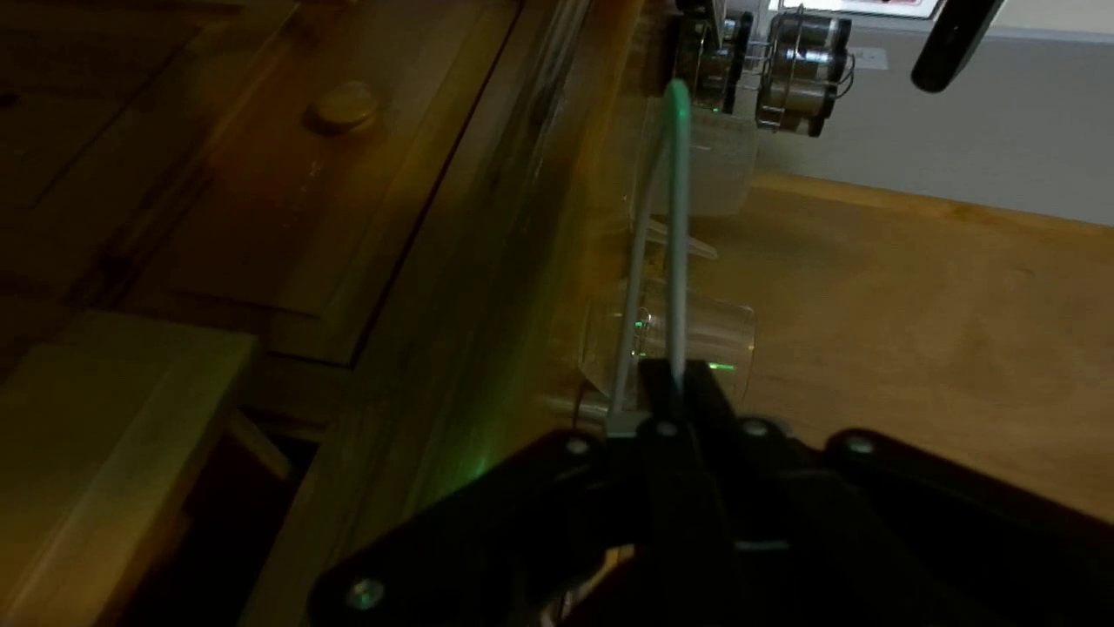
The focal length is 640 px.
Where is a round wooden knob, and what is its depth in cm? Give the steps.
Pixel: (345, 105)
Edge pixels: (317, 123), (371, 93)
Apparent size = √((371 - 317)² + (123 - 93)²) = 62 px
Physical size ≈ 4.3 cm
Depth = focal length × physical size / apparent size = 640 × 4.3 / 62 = 44.4 cm
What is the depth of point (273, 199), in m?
0.420
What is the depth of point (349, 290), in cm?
37.9
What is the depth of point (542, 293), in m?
0.312
